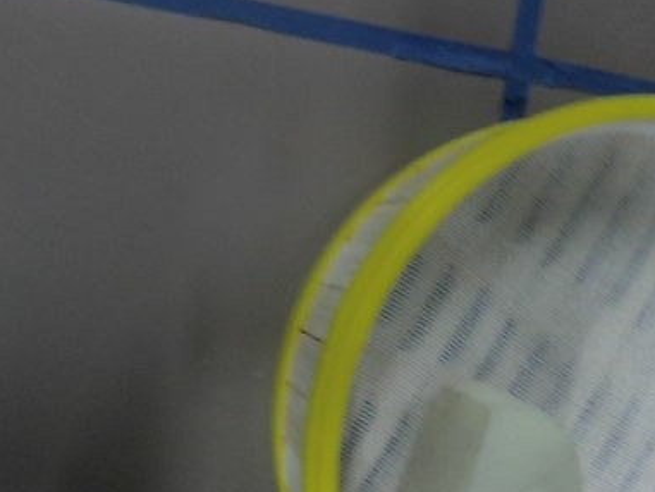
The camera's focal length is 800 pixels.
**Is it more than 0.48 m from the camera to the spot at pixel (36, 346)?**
No.

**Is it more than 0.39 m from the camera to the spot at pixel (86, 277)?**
No.

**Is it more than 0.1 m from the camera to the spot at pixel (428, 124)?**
Yes.

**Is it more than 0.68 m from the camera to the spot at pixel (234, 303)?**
No.

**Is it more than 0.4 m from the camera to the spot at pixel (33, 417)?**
No.

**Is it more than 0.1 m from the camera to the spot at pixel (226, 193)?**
Yes.

